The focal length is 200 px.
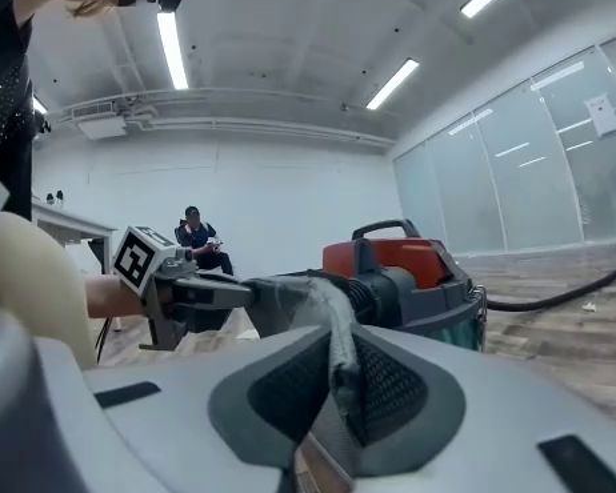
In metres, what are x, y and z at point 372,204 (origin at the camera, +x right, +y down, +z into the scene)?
(1.490, -0.977, 4.435)

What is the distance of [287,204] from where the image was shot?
3.993 meters

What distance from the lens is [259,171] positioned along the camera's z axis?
388.0 cm

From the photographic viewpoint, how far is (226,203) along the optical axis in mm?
3701

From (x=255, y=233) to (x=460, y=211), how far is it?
12.606ft

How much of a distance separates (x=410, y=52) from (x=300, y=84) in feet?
7.500

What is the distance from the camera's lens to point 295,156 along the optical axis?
4.085 meters

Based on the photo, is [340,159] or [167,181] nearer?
[167,181]

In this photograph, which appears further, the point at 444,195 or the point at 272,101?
the point at 272,101

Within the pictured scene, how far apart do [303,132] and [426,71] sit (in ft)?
9.404

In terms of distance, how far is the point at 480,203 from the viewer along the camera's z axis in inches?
100.56

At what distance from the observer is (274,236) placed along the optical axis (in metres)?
3.902

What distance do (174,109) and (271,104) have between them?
198.6cm

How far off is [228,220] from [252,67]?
2.964 m

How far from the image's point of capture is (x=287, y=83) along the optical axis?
3447mm

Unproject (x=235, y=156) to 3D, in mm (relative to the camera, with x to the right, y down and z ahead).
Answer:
(-1491, -1765, 3773)

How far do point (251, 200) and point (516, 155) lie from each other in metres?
4.577

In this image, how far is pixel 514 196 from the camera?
78.40 inches

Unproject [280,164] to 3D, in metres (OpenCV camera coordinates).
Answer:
(-0.595, -1.683, 3.997)

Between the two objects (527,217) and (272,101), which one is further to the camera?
(272,101)

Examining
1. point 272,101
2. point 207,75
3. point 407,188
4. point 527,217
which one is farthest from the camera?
point 407,188

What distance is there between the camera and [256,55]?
8.981 feet

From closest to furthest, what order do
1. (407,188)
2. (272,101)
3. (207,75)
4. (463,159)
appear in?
(463,159) → (207,75) → (272,101) → (407,188)
